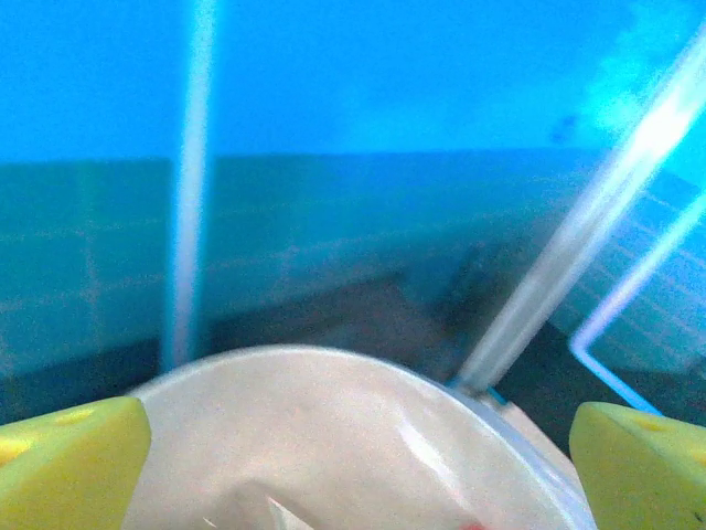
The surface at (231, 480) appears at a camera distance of 11 inches.
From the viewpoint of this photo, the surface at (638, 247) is 20 inches away.
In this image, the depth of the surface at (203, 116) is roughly 7 inches.
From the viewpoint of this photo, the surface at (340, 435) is 12 inches away.
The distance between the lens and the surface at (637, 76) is 15 inches.
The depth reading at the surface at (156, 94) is 6 inches.
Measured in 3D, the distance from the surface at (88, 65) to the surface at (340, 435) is 10 inches.
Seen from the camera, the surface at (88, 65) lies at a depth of 6 inches.
